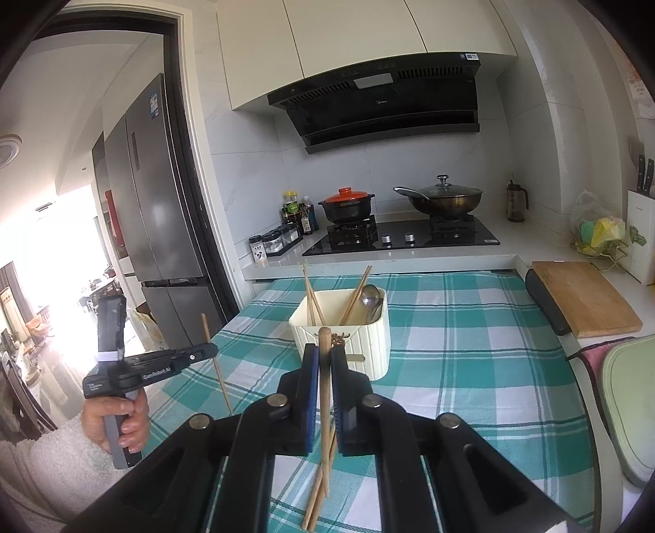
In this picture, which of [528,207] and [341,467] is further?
[528,207]

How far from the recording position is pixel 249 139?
1.050m

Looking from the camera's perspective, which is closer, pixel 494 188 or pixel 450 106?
pixel 450 106

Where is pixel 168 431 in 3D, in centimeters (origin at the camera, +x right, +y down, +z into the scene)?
(-30.7, 29.4, 36.4)

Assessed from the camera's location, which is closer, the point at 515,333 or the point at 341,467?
the point at 341,467

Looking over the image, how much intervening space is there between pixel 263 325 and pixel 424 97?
111.0cm

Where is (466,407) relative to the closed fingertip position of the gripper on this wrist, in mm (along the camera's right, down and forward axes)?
(223, 157, 182)

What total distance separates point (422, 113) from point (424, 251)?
670 mm

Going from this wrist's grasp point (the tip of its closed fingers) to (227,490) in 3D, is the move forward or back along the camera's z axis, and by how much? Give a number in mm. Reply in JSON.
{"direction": "back", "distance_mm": 91}

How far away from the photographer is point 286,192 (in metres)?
1.317

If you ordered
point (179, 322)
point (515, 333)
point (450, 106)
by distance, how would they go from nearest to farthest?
point (515, 333) → point (450, 106) → point (179, 322)

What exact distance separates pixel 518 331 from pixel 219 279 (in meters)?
1.055

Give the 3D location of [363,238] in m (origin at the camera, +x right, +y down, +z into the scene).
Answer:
(0.168, -0.186, 1.025)

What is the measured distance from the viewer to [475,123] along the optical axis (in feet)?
2.674

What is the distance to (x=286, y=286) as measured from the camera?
35.53 inches

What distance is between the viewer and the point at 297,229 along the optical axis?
4.174ft

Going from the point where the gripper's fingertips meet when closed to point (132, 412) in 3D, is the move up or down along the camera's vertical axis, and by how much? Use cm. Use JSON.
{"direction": "down", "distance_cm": 10.7}

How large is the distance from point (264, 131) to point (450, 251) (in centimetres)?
110.2

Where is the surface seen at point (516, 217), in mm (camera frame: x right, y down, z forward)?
(915, -309, 900)

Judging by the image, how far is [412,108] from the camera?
0.862m

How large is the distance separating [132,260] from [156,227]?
1.693 feet

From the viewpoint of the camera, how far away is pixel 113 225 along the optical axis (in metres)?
1.251

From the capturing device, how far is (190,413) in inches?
16.25

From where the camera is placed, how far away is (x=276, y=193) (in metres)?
1.281

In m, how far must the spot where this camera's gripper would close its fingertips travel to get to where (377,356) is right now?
0.299

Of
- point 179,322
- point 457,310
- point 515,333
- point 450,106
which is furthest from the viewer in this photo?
point 179,322

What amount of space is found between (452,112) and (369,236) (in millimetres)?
713
